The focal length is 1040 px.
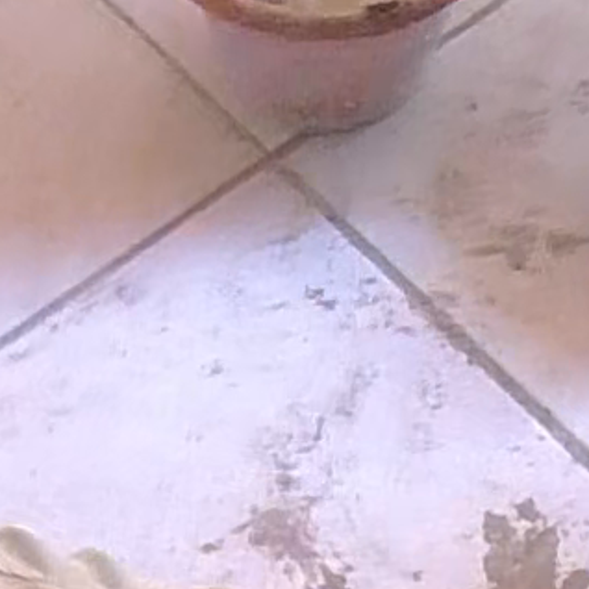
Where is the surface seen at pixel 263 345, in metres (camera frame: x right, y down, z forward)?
(-0.020, 0.033, 0.674)

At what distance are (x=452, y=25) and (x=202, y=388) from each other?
0.331 m

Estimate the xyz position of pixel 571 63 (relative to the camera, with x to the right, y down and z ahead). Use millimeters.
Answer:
(208, -173, 782)

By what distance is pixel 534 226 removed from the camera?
0.722 meters

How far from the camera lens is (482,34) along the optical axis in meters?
0.785

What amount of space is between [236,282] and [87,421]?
0.432 ft

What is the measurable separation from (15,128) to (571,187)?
43.5 cm

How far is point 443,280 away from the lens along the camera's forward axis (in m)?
0.691

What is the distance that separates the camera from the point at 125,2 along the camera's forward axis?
801 millimetres

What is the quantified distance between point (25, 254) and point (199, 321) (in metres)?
0.147

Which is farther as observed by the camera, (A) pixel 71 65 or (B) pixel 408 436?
(A) pixel 71 65

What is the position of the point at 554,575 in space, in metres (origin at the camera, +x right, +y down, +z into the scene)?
(0.148, 0.159, 0.596)

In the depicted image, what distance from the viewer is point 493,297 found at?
687 mm

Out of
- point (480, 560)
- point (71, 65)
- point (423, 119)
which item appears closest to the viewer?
point (480, 560)

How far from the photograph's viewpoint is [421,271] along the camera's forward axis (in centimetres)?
69.1

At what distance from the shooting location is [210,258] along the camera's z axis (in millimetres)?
706

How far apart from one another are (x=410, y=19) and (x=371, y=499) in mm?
290

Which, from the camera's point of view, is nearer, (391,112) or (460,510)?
(460,510)

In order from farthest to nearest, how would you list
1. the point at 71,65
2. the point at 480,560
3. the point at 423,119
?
1. the point at 71,65
2. the point at 423,119
3. the point at 480,560

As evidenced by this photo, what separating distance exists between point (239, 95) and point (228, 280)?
148 millimetres

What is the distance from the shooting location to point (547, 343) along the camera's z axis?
26.42 inches

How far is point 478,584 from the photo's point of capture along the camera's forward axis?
23.40 inches

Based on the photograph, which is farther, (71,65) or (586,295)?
(71,65)
